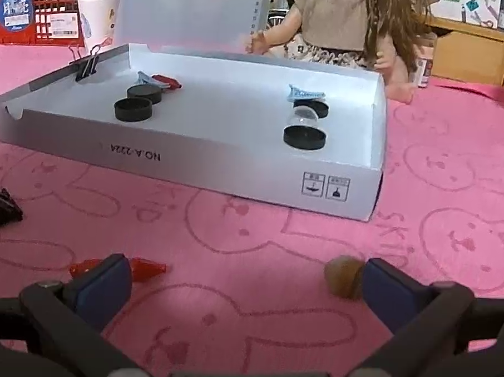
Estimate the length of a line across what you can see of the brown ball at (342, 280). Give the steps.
Real span ≈ 2.0 cm
Endpoints: (340, 298), (345, 255)
Span in the image = √((345 − 340)² + (298 − 255)²) = 43 px
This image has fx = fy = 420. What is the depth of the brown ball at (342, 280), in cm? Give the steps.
Depth = focal length × real span ÷ span in the image = 420 × 2.0 ÷ 43 = 19.5 cm
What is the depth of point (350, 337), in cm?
16.3
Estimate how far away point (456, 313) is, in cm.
7.5
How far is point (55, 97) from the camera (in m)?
0.365
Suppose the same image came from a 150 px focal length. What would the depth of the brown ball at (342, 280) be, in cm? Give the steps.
Depth = focal length × real span ÷ span in the image = 150 × 2.0 ÷ 43 = 7.0 cm
